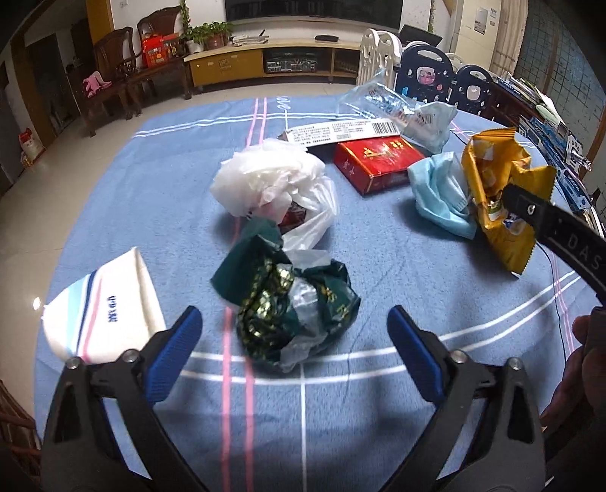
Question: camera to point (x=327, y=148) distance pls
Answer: That's 223 millimetres.

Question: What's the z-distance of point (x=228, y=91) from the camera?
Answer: The depth is 1573 millimetres.

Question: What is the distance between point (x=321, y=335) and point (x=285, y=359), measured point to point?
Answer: roughly 23 millimetres

